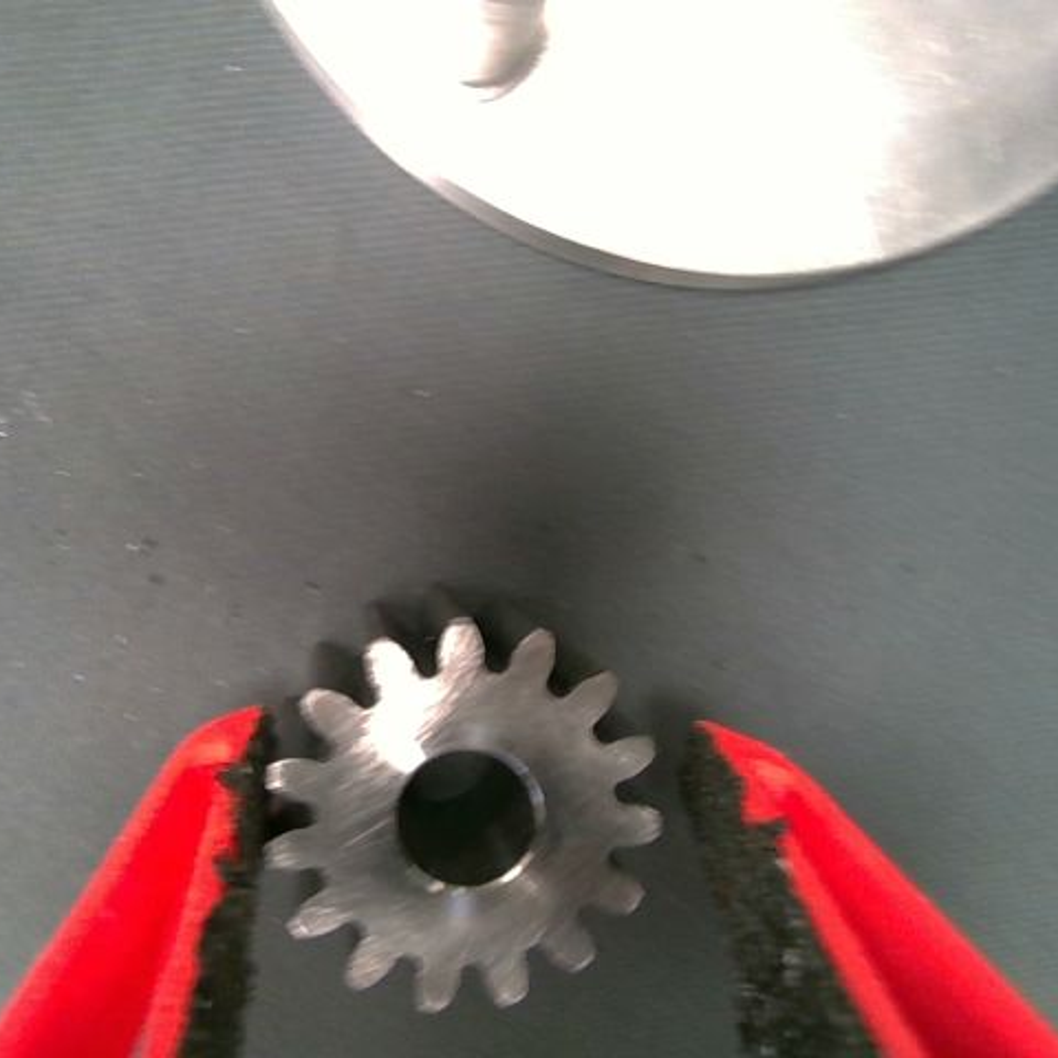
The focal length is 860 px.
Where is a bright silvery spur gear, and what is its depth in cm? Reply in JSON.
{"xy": [508, 803], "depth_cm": 9.3}
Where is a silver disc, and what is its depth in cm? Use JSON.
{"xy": [675, 142], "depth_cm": 10.2}
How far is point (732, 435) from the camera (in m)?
0.112
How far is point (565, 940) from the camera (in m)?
0.089
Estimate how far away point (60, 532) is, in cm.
10.6
